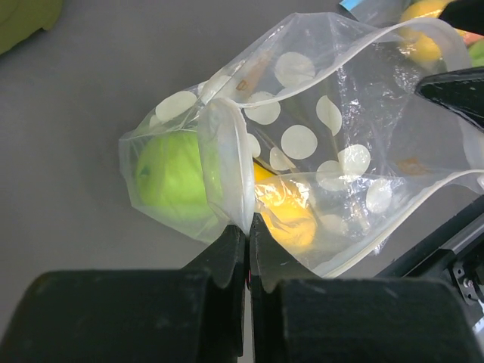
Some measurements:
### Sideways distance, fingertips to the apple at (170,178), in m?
left by 0.059 meters

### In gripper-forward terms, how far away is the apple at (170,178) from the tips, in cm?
6.4 centimeters

